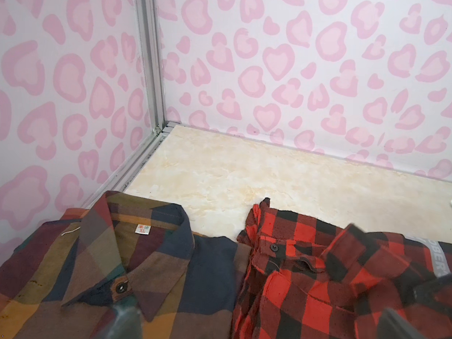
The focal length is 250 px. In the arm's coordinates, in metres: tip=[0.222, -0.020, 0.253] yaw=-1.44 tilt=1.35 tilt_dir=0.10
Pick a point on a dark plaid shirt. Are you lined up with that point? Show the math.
Dark plaid shirt: pixel (86, 265)
Where the gripper would land if lowered vertically: below the picture
Gap right in the picture ~ -0.175 m
Gap up in the picture ~ 0.134 m
Picture right, in the arm's axes = (cos(yaw), sin(yaw)) = (cos(-1.44), sin(-1.44)) = (0.130, -0.991)
Picture up, in the arm's axes = (-sin(yaw), cos(yaw)) = (0.991, 0.130)
Move = gap right * picture right + gap up * picture up = -0.175 * (0.130, -0.991) + 0.134 * (0.991, 0.130) = (0.110, 0.191) m
New position = tip + move = (0.222, -0.020) + (0.110, 0.191) = (0.332, 0.171) m
Distance to move = sqrt(0.110**2 + 0.191**2) = 0.220 m
Lined up (within 0.02 m)? 0.220 >= 0.02, so no
